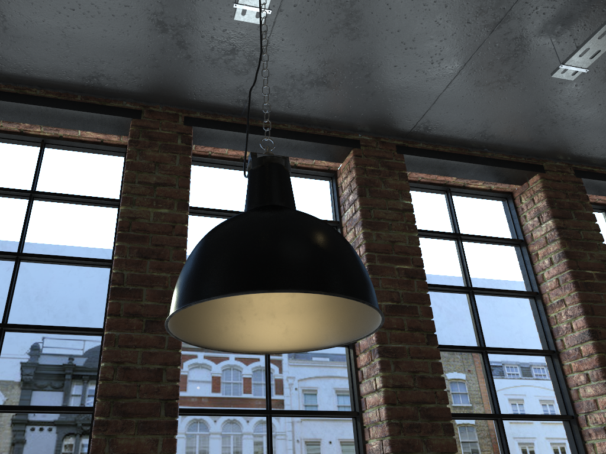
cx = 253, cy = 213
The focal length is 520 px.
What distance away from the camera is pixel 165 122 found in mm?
2696

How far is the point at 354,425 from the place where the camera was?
98.0 inches

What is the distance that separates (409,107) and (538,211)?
1101 millimetres

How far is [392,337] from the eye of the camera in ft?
7.96

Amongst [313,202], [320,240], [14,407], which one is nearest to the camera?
[320,240]

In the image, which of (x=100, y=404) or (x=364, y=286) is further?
(x=100, y=404)

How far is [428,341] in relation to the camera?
2459 mm

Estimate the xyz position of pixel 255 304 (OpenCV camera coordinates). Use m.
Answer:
(0.01, 0.27, 1.54)

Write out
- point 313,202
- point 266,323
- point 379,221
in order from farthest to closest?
1. point 313,202
2. point 379,221
3. point 266,323

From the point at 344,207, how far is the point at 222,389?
47.6 inches

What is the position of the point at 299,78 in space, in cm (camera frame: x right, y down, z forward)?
(23, -67, 259)

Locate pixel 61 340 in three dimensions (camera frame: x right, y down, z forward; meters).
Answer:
(-0.86, 0.58, 2.36)

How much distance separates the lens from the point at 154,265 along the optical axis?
2.32m

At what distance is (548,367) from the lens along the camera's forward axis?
2887 mm

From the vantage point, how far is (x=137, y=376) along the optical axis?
2.08 metres

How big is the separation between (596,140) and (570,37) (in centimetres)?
100

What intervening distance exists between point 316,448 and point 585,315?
63.3 inches

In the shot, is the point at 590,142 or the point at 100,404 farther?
the point at 590,142

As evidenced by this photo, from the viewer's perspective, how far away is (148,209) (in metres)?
2.45

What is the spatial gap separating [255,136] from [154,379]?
1.36 metres

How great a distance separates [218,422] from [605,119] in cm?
264

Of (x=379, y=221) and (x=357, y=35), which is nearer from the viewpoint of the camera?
(x=357, y=35)

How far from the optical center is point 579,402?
8.96 feet
